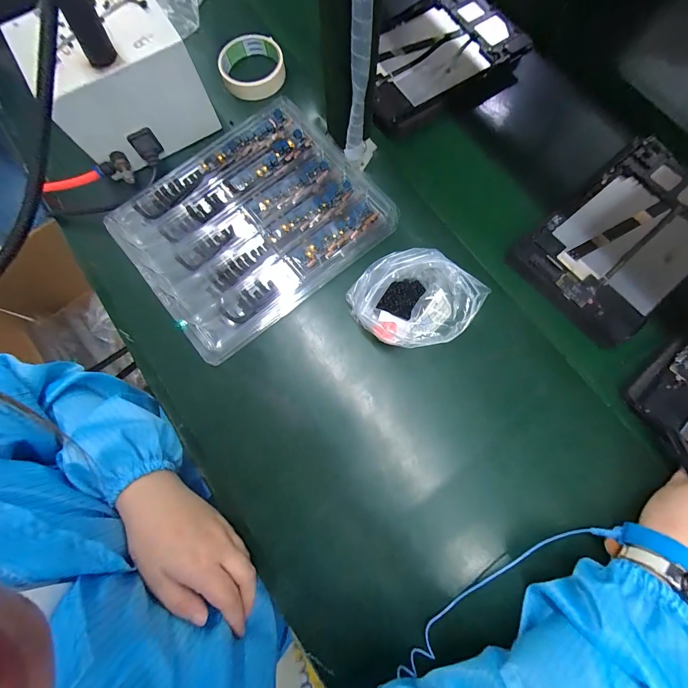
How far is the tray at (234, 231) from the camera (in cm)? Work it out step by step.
Edge pixels: (154, 295), (343, 154)
Real size ≈ 28.5 cm
Apparent size = √((343 − 154)² + (295 − 154)²) = 236 px
Focal length ≈ 310 px
Depth = focal length × real size / apparent size = 310 × 28.5 / 236 = 37.4 cm
